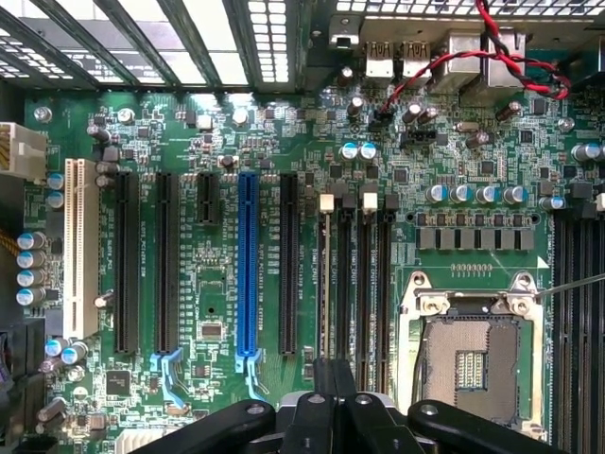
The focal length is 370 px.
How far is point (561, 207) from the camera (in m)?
0.190
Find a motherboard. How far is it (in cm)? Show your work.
Position in the image: (217, 243)
Edge pixels: (20, 274), (554, 262)
Size in pixels = sqrt((554 - 20)^2 + (274 - 262)^2) = 534 px
Physical size ≈ 27.1 cm
Depth = focal length * physical size / size in pixels = 370 * 27.1 / 534 = 18.8 cm
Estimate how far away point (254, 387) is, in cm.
18.0
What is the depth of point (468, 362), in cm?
19.3
